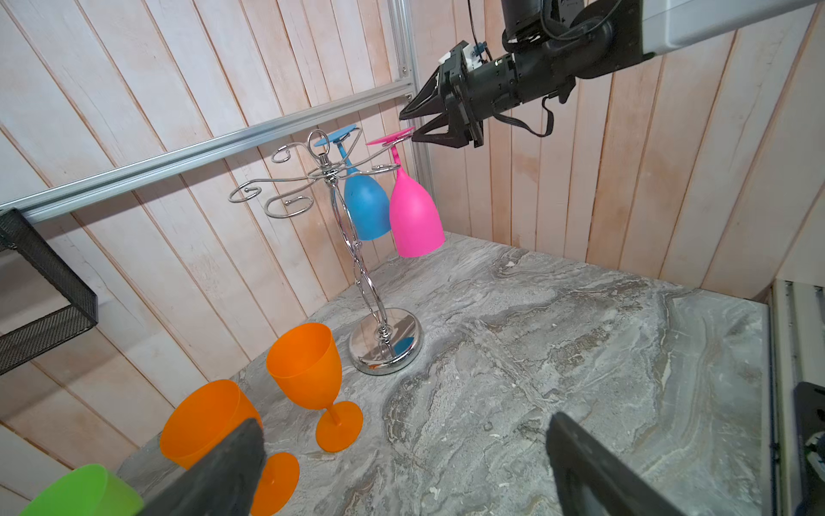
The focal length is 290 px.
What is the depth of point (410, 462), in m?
0.389
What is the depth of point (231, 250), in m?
0.571
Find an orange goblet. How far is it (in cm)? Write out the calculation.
Location: (302, 359)
Opposite edges: (287, 332), (357, 436)
Apparent size = sqrt((357 - 287)**2 + (436 - 332)**2) = 125 px
Actual size ~ 18.5 cm
Depth = focal length * actual size / apparent size = 290 * 18.5 / 125 = 42.9 cm
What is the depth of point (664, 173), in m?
0.528
